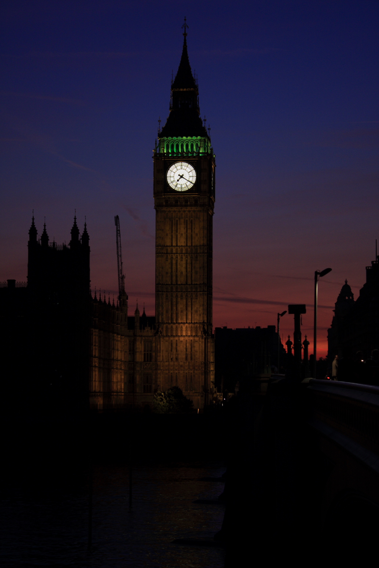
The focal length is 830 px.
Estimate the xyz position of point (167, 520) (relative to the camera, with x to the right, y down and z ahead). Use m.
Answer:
(-1.40, 14.72, 51.50)

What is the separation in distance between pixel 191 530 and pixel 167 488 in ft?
57.9

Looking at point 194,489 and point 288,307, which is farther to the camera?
point 194,489

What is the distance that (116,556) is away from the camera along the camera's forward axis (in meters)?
41.1

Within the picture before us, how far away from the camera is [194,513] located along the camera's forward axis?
54156 mm

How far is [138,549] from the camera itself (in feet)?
141

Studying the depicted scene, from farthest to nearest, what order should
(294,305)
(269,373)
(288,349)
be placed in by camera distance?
(269,373) > (288,349) > (294,305)

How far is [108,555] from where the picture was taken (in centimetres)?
4141

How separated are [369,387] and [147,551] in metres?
33.5

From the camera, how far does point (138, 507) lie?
56.2 meters

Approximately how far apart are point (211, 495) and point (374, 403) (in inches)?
2074

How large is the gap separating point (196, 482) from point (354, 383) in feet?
190

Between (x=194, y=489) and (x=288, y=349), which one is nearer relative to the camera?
(x=288, y=349)

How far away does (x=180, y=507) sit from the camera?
56.0 m

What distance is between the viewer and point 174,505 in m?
56.9

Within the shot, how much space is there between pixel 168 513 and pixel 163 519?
2.31 metres

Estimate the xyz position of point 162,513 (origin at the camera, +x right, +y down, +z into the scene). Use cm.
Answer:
(-174, 1501, 5394)

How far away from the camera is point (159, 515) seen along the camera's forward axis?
53.2 metres

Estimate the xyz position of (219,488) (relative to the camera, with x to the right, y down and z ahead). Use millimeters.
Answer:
(2350, 15994, 64500)

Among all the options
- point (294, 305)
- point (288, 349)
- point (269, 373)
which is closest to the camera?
point (294, 305)

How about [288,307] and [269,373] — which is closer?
[288,307]

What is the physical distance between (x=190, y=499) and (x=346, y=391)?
48.1m
